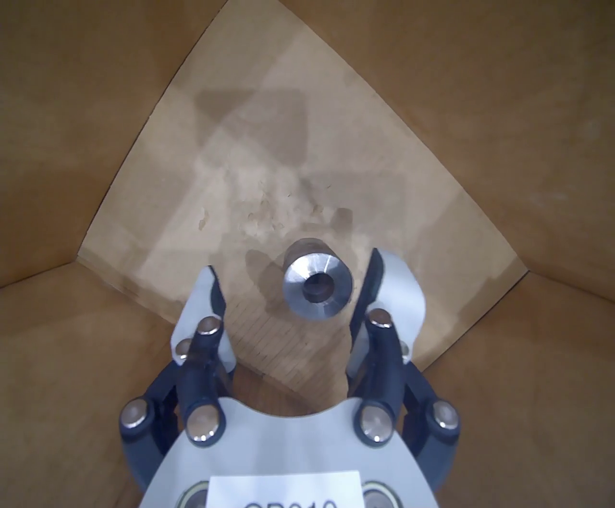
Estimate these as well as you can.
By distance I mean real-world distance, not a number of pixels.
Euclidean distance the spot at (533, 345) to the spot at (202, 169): 10.0 inches
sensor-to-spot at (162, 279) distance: 6.7 inches
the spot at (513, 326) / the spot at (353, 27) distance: 8.8 inches
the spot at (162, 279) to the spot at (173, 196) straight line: 2.4 inches
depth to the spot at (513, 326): 6.6 inches
